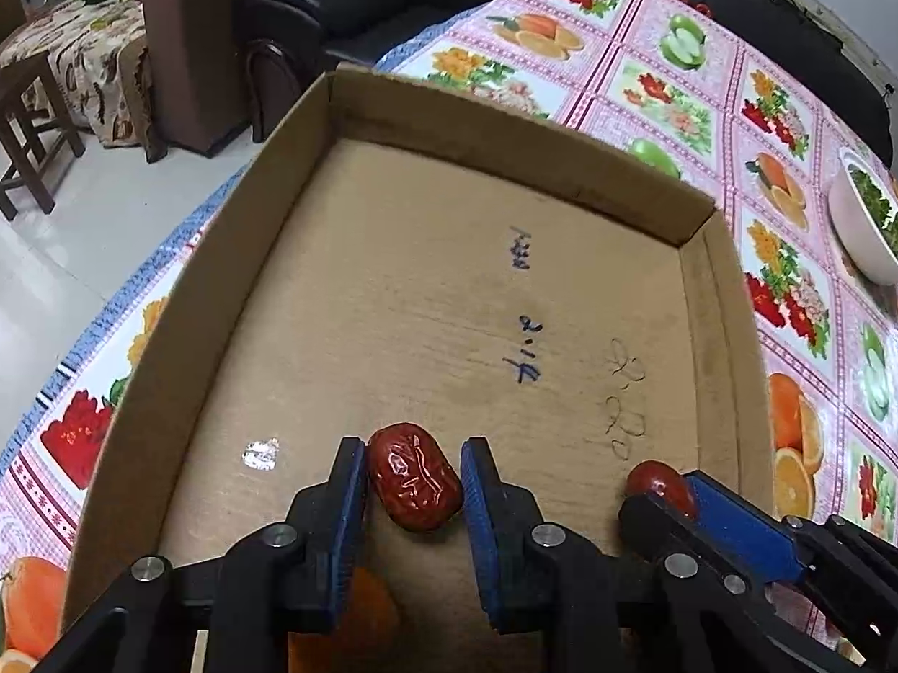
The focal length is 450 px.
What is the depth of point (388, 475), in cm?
11.3
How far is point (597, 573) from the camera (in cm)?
6.7
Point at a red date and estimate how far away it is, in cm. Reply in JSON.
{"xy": [414, 488], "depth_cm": 11.0}
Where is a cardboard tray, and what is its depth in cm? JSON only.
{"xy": [506, 267], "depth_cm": 17.8}
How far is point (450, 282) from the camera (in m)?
0.17
